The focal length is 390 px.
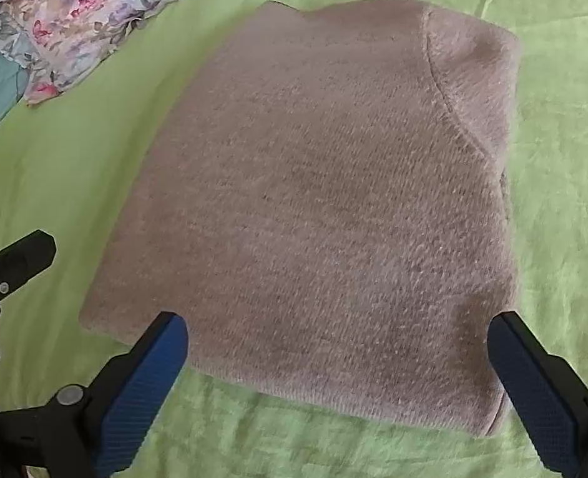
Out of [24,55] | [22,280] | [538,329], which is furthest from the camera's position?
[24,55]

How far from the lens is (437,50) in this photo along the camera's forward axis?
212 mm

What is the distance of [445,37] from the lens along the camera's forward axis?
0.707 feet

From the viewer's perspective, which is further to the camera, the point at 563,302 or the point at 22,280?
the point at 563,302

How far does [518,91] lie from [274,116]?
18.7cm

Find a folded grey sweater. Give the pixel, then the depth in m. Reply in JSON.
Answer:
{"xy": [316, 196], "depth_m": 0.181}

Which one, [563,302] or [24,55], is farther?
[24,55]

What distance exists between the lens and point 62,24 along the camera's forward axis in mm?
425

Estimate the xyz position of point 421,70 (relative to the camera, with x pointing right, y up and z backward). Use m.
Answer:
(0.074, 0.099, -0.203)

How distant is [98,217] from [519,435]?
0.33 metres

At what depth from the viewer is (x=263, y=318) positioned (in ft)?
0.58

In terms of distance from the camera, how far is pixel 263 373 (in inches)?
6.46

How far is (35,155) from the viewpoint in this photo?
0.40 metres

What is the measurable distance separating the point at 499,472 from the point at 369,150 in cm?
17.2

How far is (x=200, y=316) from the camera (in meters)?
0.18

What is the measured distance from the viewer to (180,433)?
192mm

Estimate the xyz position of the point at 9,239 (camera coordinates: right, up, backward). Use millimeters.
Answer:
(-306, -7, -328)

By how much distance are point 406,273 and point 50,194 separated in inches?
14.19
